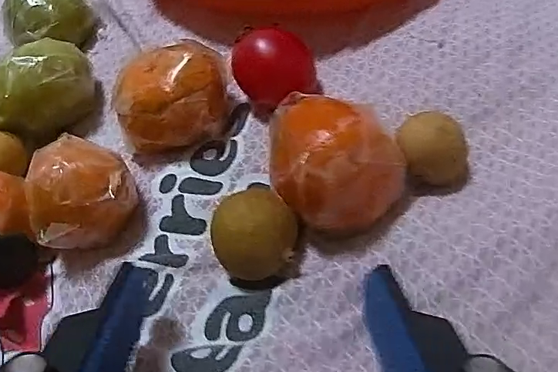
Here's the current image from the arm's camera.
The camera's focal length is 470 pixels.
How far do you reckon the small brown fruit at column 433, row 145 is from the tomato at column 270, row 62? ~6.4 cm
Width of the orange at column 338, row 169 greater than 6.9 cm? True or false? False
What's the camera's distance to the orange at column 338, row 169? ~12.1 cm
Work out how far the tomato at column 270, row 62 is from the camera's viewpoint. ~16.4 cm
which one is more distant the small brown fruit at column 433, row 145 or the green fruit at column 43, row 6 The green fruit
